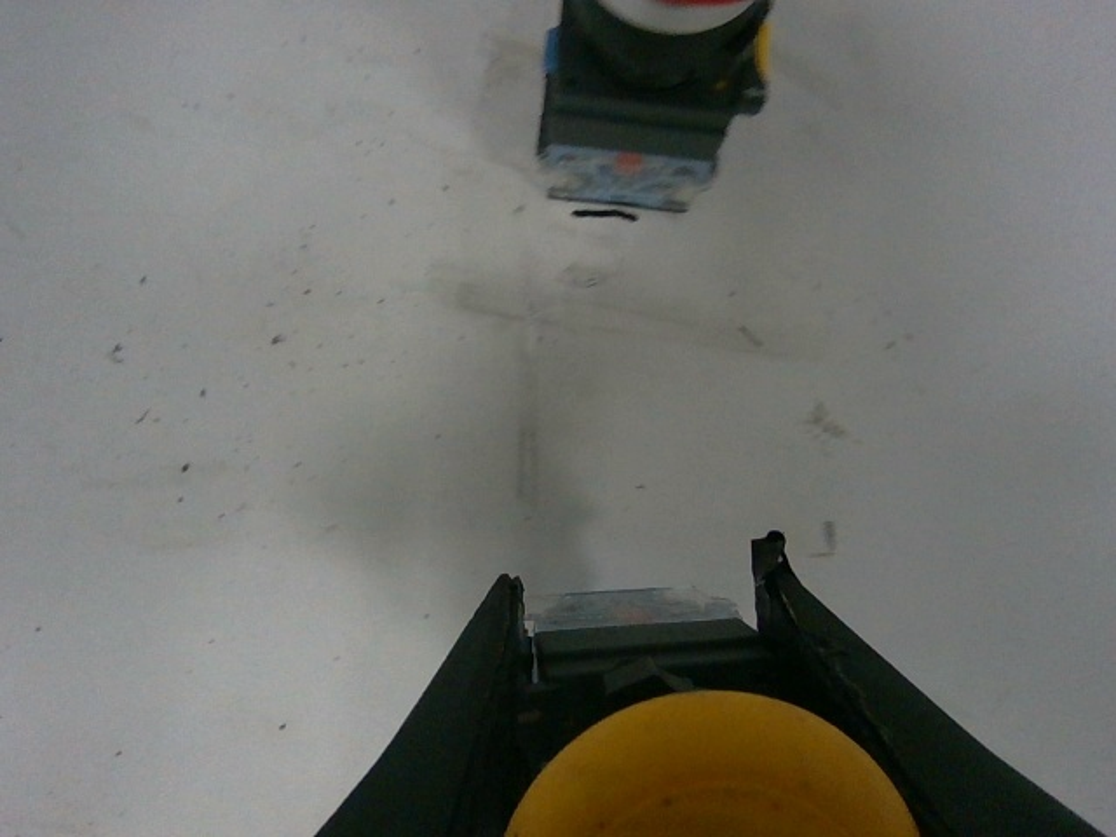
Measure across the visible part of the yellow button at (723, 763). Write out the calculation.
Real size ≈ 2.9 cm
Edges: (548, 763), (877, 763)
Size in the image = 877 - 548 = 329 px
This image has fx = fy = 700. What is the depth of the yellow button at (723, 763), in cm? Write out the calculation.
Depth = focal length * real size / size in the image = 700 * 2.9 / 329 = 6.2 cm
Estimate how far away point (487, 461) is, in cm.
15.2
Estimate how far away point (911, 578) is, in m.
0.153
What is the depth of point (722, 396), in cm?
15.5
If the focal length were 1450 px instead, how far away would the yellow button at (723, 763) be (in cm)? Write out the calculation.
Depth = focal length * real size / size in the image = 1450 * 2.9 / 329 = 12.8 cm
